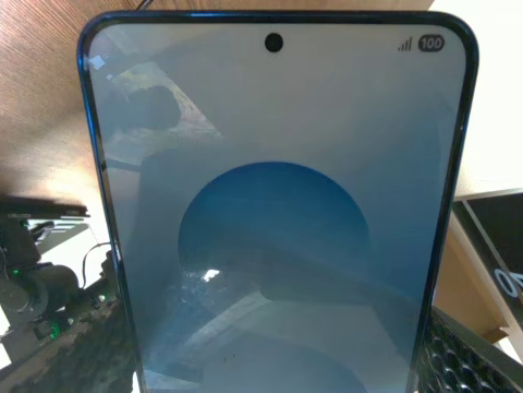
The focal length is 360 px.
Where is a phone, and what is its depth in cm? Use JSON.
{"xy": [278, 118], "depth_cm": 7.1}
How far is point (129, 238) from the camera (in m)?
0.08
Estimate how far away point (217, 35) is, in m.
0.07
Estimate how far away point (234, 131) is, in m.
0.07
